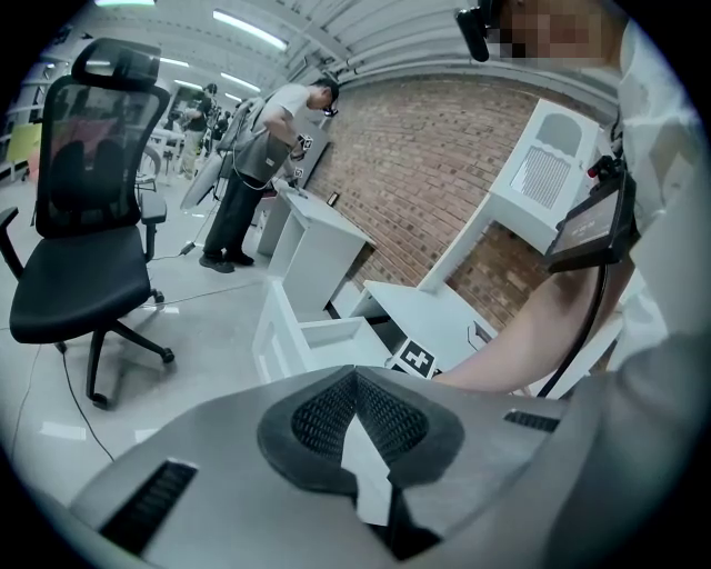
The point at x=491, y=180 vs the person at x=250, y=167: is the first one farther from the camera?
Nope.
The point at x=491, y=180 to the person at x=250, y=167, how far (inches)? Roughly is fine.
About 58 inches.
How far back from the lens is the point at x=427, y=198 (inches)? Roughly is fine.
About 40 inches.
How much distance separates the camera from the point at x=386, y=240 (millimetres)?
About 1214 millimetres.
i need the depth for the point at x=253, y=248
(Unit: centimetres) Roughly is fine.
About 165 centimetres.
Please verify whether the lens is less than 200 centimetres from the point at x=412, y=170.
Yep.
